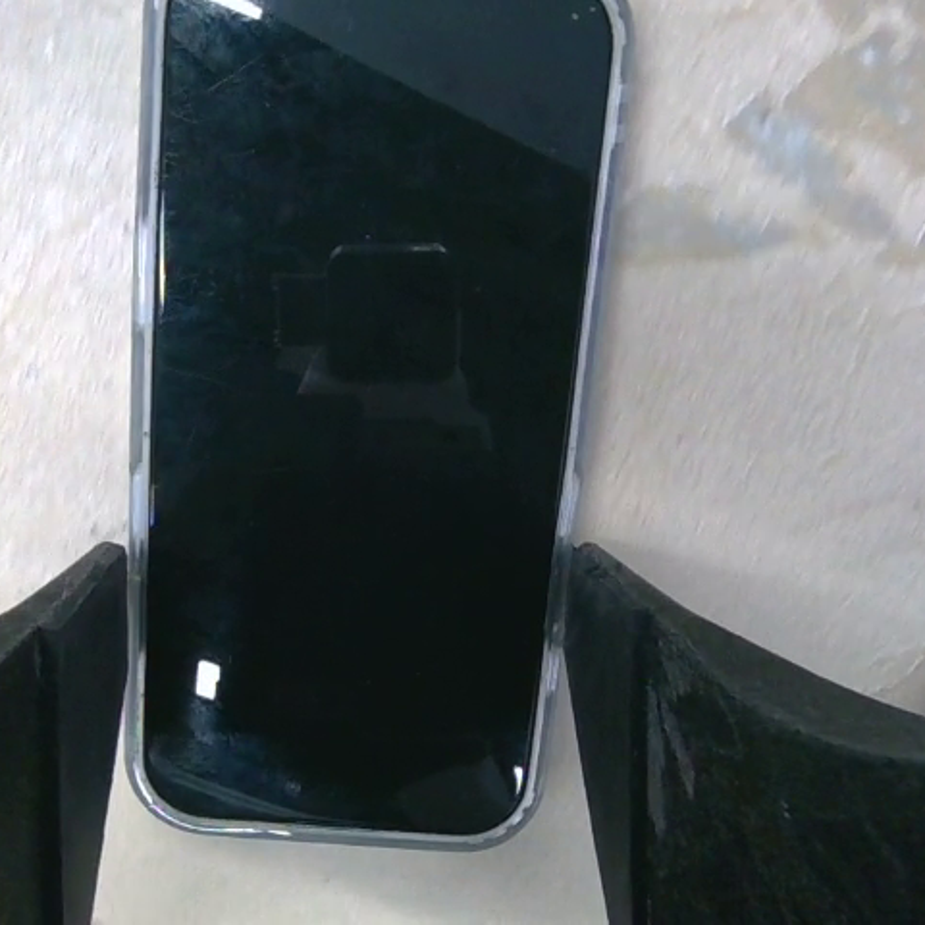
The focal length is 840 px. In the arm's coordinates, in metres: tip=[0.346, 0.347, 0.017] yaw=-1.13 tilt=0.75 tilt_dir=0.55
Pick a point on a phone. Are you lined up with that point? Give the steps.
Phone: pixel (382, 133)
Going straight down, the gripper lands at: (351, 561)
Gap right in the picture ~ 0.006 m
Gap up in the picture ~ 0.071 m
Picture right, in the arm's axes = (cos(yaw), sin(yaw)) = (cos(-1.13), sin(-1.13)) = (0.427, -0.904)
Picture up, in the arm's axes = (-sin(yaw), cos(yaw)) = (0.904, 0.427)
Move = gap right * picture right + gap up * picture up = 0.006 * (0.427, -0.904) + 0.071 * (0.904, 0.427) = (0.067, 0.025) m
Goal = tip + move = (0.346, 0.347) + (0.067, 0.025) = (0.413, 0.372) m
Distance to move = sqrt(0.067**2 + 0.025**2) = 0.072 m
Lined up (within 0.02 m)? 0.072 >= 0.02, so no
